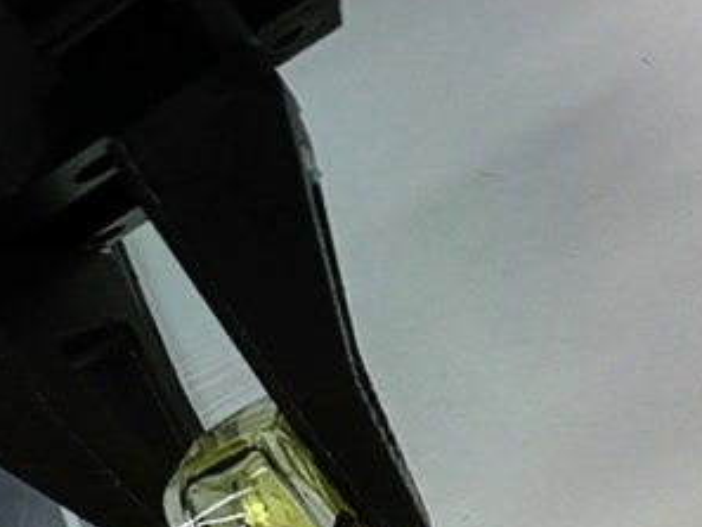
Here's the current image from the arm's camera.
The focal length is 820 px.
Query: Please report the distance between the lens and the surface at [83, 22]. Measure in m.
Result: ~0.098 m
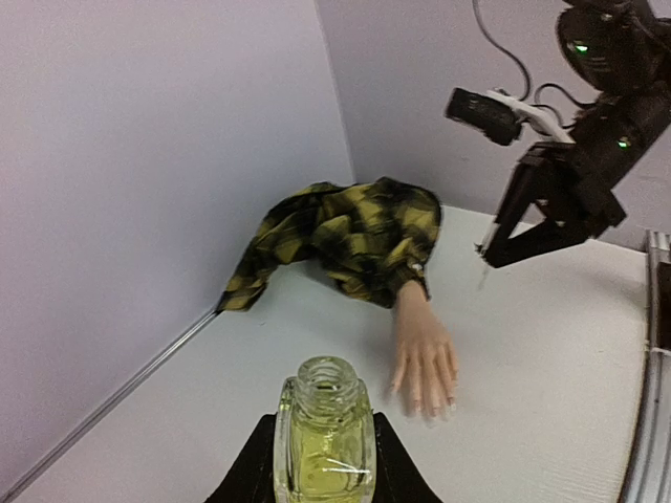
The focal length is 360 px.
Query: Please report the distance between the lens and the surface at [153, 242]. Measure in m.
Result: ~0.575 m
